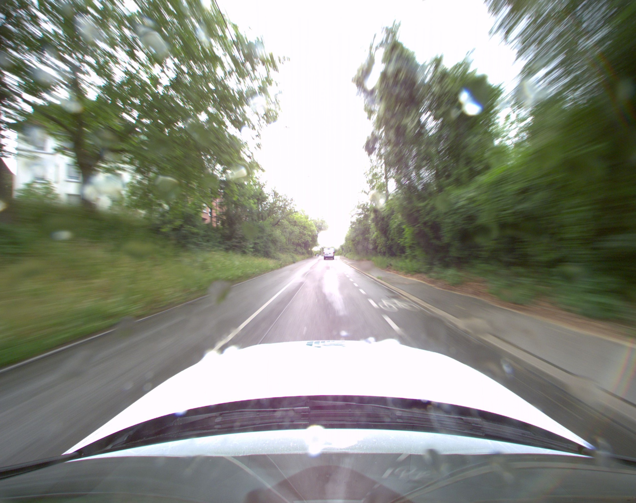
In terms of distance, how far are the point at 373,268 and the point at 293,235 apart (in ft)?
115

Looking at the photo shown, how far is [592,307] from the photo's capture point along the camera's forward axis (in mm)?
4193

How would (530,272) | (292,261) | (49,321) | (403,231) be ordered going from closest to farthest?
1. (49,321)
2. (530,272)
3. (403,231)
4. (292,261)

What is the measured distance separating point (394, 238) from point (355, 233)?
1016cm

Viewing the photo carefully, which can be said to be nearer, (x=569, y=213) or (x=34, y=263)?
(x=569, y=213)

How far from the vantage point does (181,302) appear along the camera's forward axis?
836 cm

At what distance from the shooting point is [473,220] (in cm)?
820

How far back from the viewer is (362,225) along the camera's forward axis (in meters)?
28.6

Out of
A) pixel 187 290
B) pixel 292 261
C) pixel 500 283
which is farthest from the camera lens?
pixel 292 261

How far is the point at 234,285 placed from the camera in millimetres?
12989

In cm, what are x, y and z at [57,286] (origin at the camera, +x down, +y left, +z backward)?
(90, 665, -596)

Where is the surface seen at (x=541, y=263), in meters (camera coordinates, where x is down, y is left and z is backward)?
(0.34, -5.80, -6.29)

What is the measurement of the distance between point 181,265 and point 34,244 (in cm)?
439

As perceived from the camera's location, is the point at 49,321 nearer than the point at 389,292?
Yes

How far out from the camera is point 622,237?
395 centimetres

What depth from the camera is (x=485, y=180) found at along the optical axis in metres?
6.85

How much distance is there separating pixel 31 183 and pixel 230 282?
95.6 ft

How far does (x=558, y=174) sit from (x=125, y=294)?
10649 mm

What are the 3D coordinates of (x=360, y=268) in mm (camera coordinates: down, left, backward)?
(1478, -3074, -19145)

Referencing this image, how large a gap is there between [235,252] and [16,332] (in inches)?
694

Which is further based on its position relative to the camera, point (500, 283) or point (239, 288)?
point (239, 288)

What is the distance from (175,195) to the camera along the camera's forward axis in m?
11.8

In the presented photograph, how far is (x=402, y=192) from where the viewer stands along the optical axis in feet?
35.0
